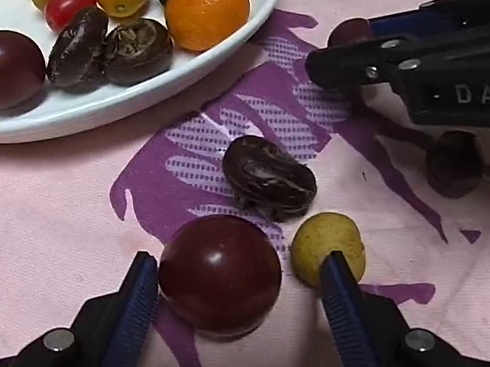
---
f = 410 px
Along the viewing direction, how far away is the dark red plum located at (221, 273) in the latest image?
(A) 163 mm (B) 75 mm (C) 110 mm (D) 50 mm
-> C
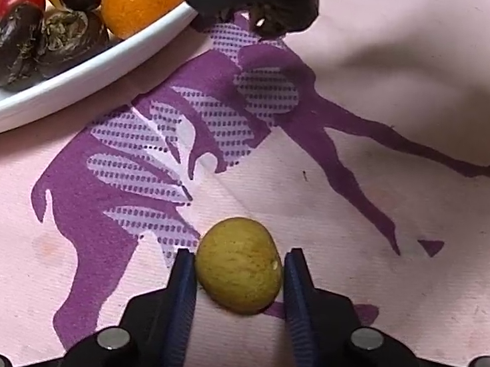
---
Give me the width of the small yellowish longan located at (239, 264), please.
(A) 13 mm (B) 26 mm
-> B
